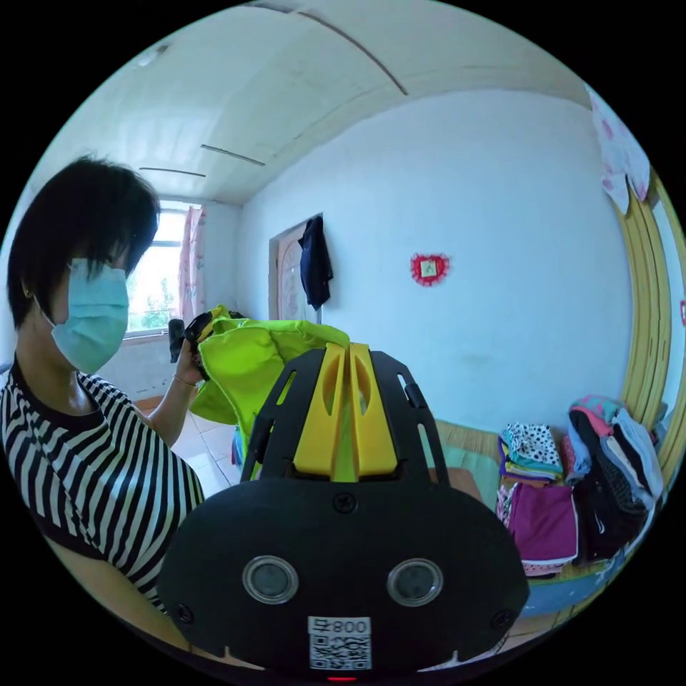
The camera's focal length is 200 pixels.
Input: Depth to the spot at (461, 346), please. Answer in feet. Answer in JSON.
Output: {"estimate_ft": 4.8}
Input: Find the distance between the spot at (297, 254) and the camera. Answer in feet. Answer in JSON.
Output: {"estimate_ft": 8.5}
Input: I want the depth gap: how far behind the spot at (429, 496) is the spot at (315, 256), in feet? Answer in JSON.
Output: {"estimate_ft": 6.8}
